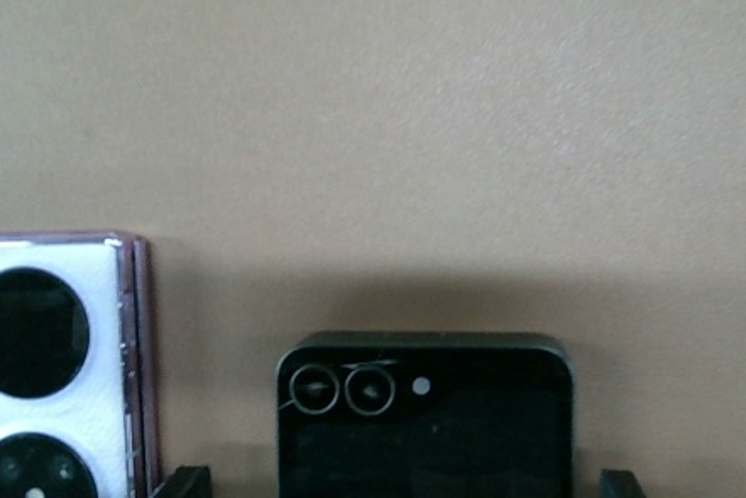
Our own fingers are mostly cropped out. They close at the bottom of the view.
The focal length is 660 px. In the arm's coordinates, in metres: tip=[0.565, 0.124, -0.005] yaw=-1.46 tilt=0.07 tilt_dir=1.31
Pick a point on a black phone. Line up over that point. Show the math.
Black phone: at (427, 448)
Where the gripper would land: (407, 484)
Offset right in the picture ≈ 0.005 m
Offset up in the picture ≈ 0.012 m
Picture right, in the arm's axes = (cos(yaw), sin(yaw)) = (cos(-1.46), sin(-1.46)) = (0.111, -0.994)
Picture up, in the arm's axes = (-sin(yaw), cos(yaw)) = (0.994, 0.111)
Move = offset right · picture right + offset up · picture up = 0.005 · (0.111, -0.994) + 0.012 · (0.994, 0.111) = (0.012, -0.004) m
Target = tip + move = (0.565, 0.124) + (0.012, -0.004) = (0.577, 0.120) m
Length of the move = √(0.012² + (-0.004)²) = 0.013 m
Lined up before the move (within 0.02 m)? 0.013 < 0.02, so yes
